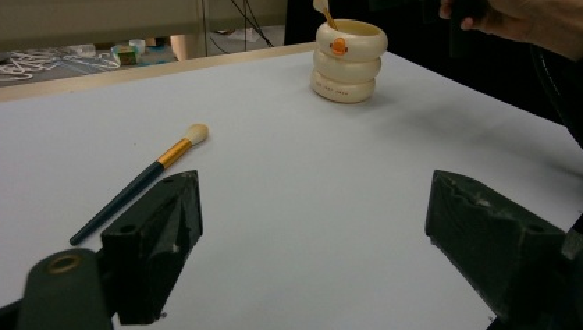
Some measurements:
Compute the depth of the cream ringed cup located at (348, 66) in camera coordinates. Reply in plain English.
Looking through the camera, the cream ringed cup located at (348, 66) is about 0.420 metres away.
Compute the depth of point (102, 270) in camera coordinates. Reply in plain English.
Looking through the camera, point (102, 270) is about 0.066 metres away.
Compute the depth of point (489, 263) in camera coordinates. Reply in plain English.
Looking through the camera, point (489, 263) is about 0.073 metres away.
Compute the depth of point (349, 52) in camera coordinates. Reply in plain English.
Looking through the camera, point (349, 52) is about 0.405 metres away.
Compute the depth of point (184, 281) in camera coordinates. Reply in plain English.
Looking through the camera, point (184, 281) is about 0.220 metres away.
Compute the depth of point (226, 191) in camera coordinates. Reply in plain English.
Looking through the camera, point (226, 191) is about 0.295 metres away.
